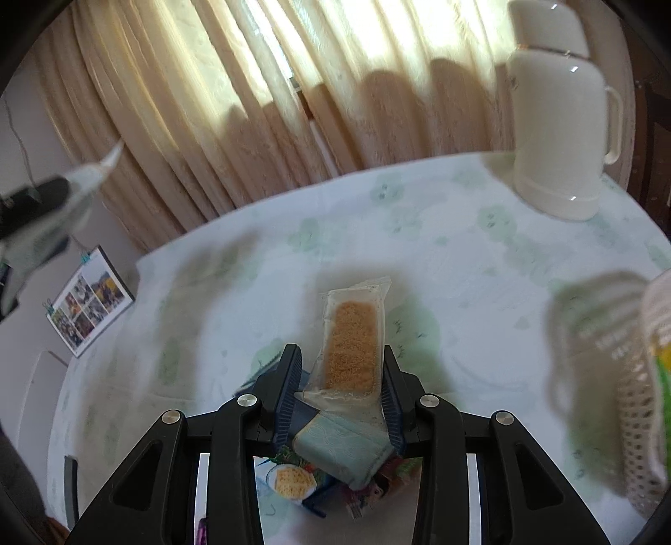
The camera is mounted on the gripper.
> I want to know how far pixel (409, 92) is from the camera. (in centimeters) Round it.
56 cm
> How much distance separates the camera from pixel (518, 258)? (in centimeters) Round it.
19 cm
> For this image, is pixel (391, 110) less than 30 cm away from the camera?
no
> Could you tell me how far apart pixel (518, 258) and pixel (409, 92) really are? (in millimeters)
644 mm
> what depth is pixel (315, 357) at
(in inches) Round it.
8 in
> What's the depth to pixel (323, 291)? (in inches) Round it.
10 in
